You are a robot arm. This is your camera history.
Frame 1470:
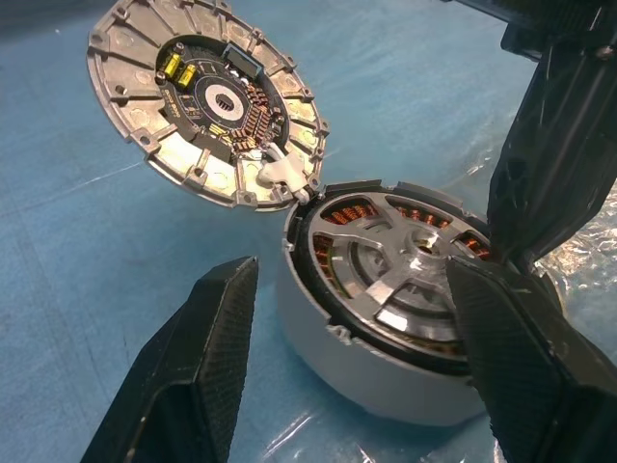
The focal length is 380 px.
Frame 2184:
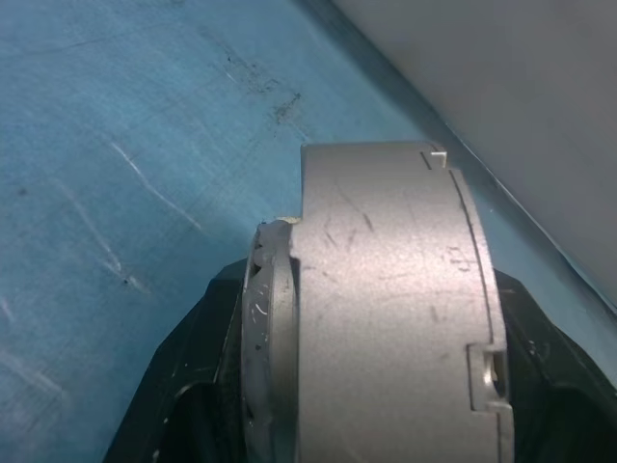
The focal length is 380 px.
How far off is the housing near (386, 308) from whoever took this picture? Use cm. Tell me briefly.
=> Roughly 6.1 cm from the viewpoint.
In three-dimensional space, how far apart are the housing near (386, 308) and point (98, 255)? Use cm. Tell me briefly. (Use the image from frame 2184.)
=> Best guess: 8.2 cm.
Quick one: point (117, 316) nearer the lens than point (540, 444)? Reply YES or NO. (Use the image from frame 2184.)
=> NO
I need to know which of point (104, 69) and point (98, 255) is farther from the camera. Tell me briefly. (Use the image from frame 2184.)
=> It's point (104, 69).
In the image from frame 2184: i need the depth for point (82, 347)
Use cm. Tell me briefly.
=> 9.0 cm or so.
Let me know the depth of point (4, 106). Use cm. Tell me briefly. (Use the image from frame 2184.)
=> About 10.7 cm from the camera.
